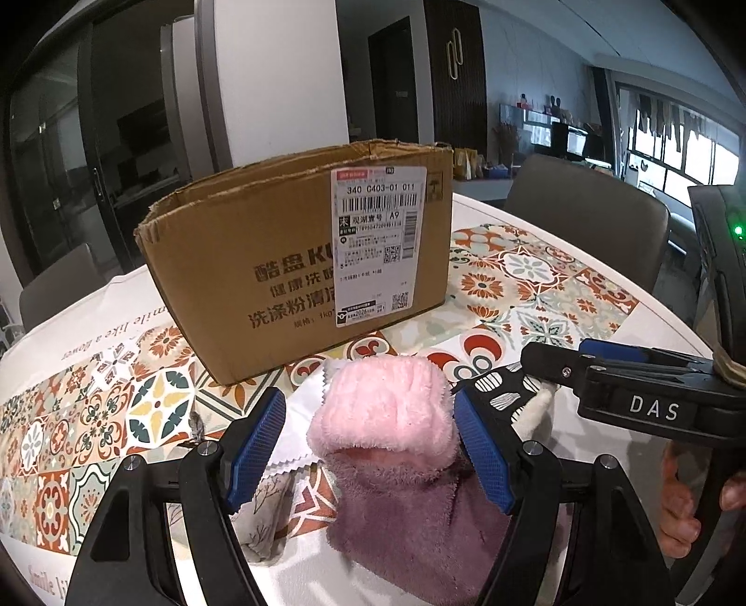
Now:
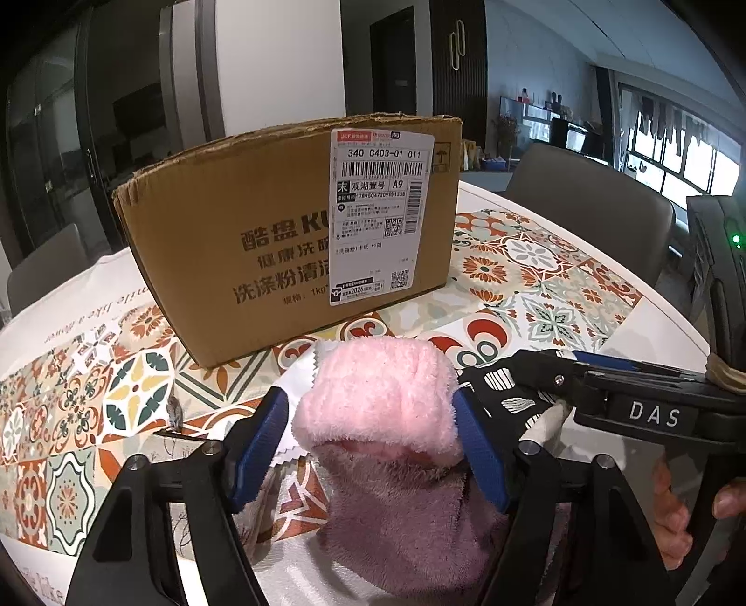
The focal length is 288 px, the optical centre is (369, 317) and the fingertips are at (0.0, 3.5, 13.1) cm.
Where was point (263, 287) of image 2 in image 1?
[276, 313]
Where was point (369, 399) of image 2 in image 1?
[368, 411]
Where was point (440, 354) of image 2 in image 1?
[434, 369]
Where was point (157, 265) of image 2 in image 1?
[179, 296]
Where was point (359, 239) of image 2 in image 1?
[361, 267]
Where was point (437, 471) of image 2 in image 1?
[431, 474]
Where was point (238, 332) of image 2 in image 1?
[253, 353]
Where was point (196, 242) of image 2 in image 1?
[214, 276]
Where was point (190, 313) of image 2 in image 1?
[209, 337]
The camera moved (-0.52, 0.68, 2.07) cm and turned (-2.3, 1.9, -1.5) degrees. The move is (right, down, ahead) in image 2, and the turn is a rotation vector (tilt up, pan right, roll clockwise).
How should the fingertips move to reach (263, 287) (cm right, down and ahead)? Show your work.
Match in image 1: (276, 313)
Lens distortion: too large to triangulate
Estimated depth ≈ 17.5 cm
Right of the camera ≈ -6.8 cm
Down from the camera ≈ -1.9 cm
From the fingertips = (right, down, depth) − fingertips = (-6.8, -1.9, 17.5) − (0.0, 3.5, 13.1) = (-6.8, -5.4, 4.4) cm
Between the fingers? no
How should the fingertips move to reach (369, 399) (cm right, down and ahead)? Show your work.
Match in image 1: (368, 411)
Lens distortion: small
With the camera's turn undone = (368, 411) rotated by (2.3, -1.9, 1.5) degrees = (356, 398)
Disparity in x = 356 − 369 = -13 px
Pixels from centre = 356 − 369 = -13 px
Depth = (focal length × move right − pixels from centre × move ahead) ÷ disparity = (288 × (-0.52) − (-13) × 2.07) ÷ (-13) = (-149.76 − (-26.91)) ÷ (-13) = -122.85 ÷ (-13) = 9.4 cm
Right of the camera = (x − centre x) × depth ÷ focal length = (369 − 369) × 9.4 ÷ 288 = 0.0 cm
Down from the camera = (y − centre y) × depth ÷ focal length = (399 − 317) × 9.4 ÷ 288 = 2.7 cm
From the fingertips = (right, down, depth) − fingertips = (0.0, 2.7, 9.4) − (0.0, 3.5, 13.1) = (0.0, -0.8, -3.7) cm
Between the fingers? maybe
